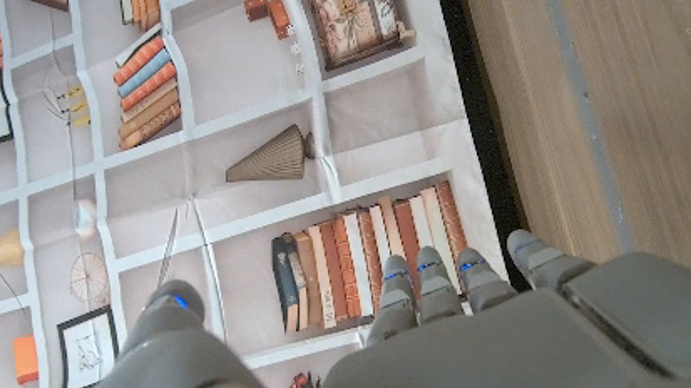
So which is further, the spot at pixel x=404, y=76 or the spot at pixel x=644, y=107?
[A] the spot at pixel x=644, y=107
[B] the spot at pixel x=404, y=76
B
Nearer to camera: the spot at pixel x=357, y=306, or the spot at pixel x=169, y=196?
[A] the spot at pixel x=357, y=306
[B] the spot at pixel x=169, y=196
A
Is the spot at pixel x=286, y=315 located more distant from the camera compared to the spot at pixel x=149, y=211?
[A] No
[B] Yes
A
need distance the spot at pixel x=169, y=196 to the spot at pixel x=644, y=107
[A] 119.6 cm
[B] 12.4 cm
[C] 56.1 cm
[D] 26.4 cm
C
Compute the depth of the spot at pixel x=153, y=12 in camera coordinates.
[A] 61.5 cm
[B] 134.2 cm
A
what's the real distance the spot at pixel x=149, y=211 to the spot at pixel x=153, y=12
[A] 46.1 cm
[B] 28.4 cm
B
